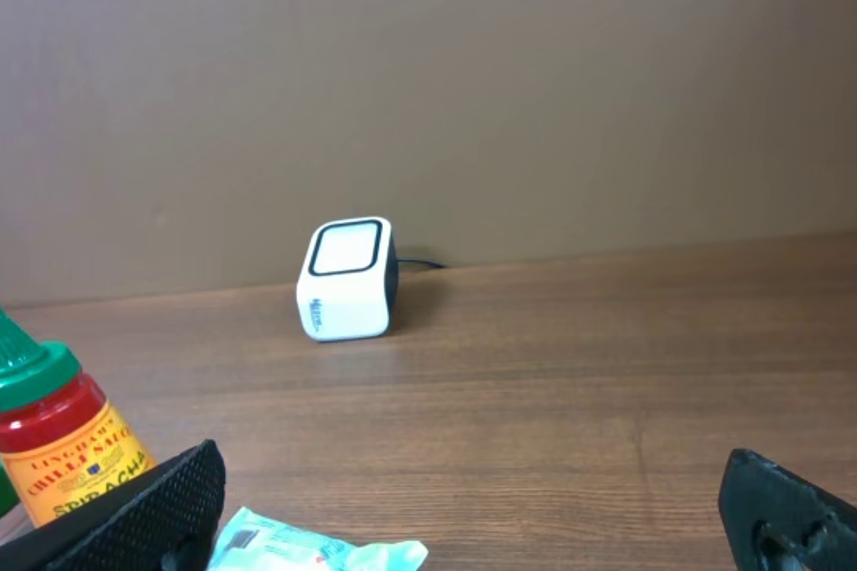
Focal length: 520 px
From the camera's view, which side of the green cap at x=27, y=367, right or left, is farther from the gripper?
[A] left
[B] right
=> [A] left
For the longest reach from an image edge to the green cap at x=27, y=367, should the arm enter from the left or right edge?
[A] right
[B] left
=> [A] right
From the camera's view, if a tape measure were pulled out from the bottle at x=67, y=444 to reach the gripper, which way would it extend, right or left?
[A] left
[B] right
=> [B] right
